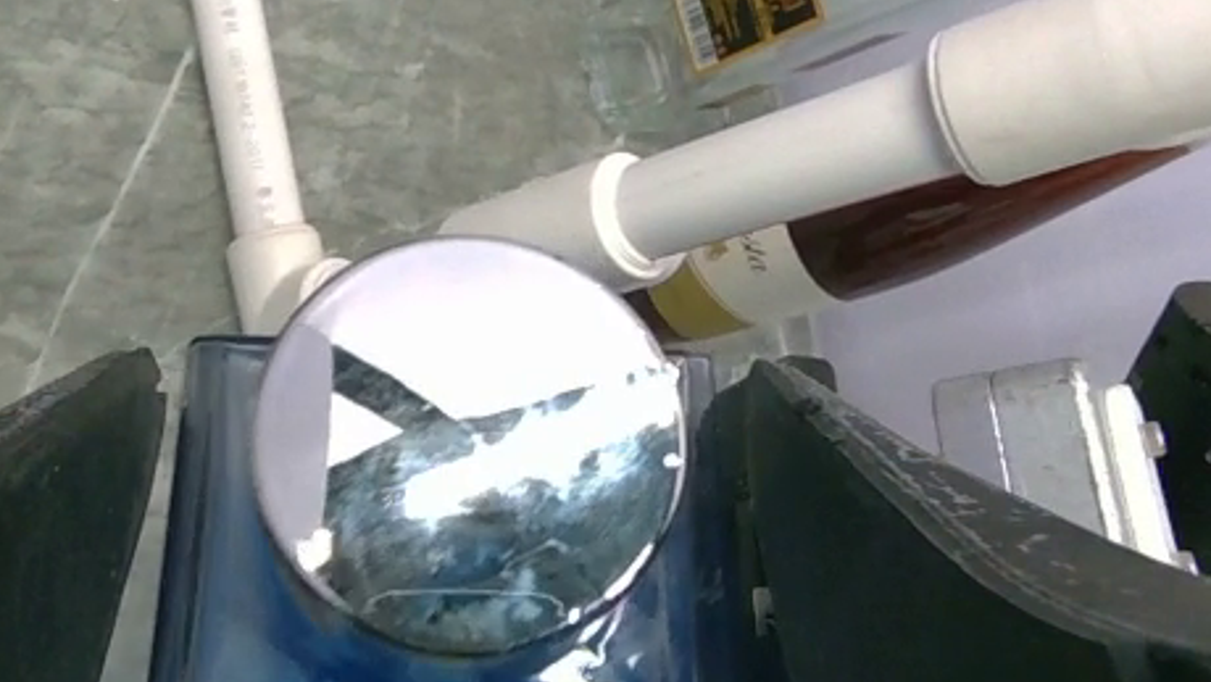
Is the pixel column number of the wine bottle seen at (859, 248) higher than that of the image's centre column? yes
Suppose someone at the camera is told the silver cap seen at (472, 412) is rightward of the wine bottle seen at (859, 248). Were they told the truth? no
